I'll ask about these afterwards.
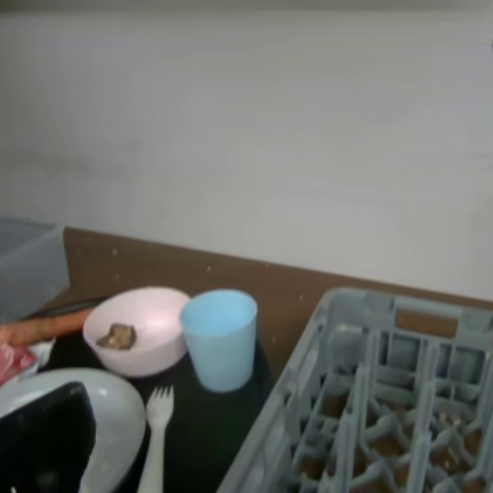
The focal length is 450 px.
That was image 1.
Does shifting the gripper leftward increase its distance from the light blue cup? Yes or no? No.
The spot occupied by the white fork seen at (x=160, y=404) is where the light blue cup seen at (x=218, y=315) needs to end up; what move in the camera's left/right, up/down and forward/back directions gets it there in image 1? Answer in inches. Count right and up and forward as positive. -1.8, -3.1, -2.0
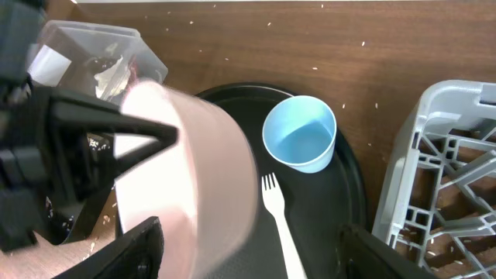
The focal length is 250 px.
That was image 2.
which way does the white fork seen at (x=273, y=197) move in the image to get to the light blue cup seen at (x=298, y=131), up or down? up
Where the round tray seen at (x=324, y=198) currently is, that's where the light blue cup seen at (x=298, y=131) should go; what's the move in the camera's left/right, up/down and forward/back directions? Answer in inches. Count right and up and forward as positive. 1.2, -3.2, -0.2
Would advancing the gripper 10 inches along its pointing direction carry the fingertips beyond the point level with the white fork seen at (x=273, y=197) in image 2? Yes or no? Yes.
